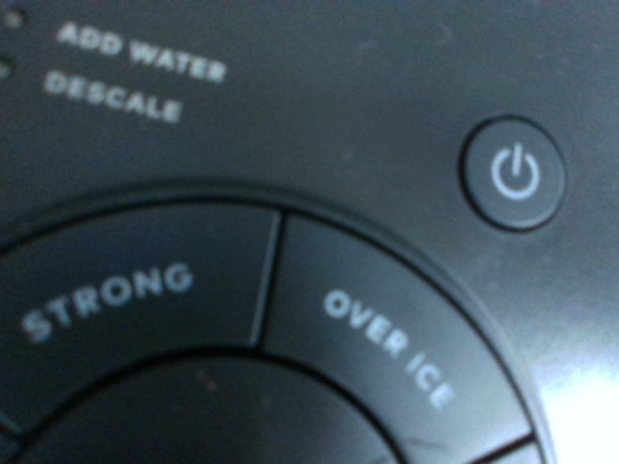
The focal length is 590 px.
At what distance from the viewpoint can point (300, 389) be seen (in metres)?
0.053

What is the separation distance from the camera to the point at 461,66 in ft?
0.204

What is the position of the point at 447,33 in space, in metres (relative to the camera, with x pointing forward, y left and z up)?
(0.062, -0.013, 0.021)

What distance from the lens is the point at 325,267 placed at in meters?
0.055

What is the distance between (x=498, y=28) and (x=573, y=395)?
39 mm

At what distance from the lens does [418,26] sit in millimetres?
62

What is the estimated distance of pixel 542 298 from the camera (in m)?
0.061

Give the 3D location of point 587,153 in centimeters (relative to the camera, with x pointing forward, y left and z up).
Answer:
(6.5, -2.9, 0.8)

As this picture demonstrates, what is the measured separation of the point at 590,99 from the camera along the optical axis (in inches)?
2.60

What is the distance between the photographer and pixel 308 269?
55mm

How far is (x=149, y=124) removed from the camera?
0.054 metres

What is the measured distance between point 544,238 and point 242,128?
1.31 inches

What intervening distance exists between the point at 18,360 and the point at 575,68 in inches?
2.45

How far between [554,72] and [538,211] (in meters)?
0.016

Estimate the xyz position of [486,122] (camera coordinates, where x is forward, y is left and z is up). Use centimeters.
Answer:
(6.2, -1.8, 1.1)

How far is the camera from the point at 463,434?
5.7 cm
